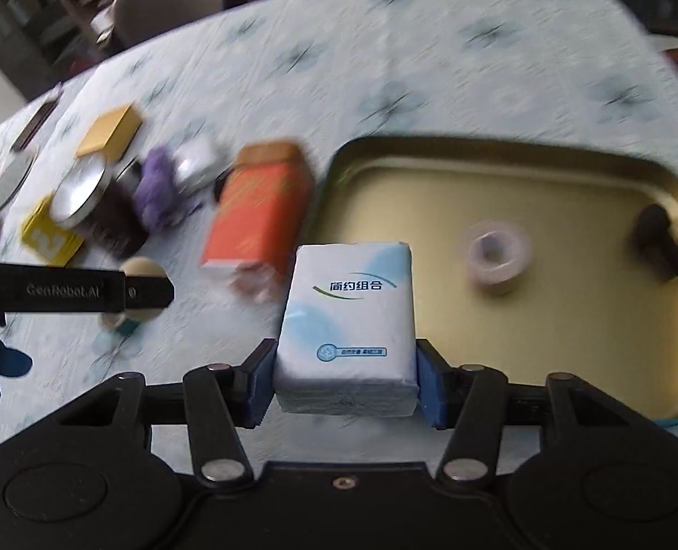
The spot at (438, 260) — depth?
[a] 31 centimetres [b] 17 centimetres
a
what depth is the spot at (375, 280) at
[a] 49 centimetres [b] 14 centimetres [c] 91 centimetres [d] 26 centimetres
b
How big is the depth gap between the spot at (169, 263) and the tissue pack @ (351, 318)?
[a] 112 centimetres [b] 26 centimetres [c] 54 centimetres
b
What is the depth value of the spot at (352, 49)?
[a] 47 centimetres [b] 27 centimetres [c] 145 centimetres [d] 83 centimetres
a
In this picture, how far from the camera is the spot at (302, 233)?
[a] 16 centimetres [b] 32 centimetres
b
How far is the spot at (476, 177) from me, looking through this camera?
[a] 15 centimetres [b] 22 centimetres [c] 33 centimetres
c
